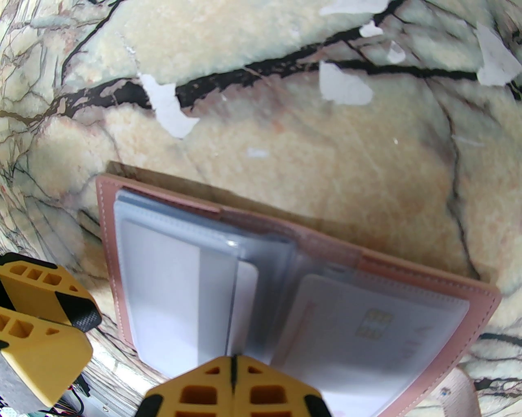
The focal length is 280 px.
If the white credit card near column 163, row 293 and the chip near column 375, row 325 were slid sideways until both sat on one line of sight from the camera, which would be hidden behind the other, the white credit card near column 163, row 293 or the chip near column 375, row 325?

the white credit card

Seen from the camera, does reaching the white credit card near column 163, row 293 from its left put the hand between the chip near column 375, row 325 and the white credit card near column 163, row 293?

no

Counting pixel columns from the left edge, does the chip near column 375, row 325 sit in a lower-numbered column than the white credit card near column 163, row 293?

no

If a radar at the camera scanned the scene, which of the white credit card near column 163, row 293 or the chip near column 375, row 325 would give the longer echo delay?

the white credit card

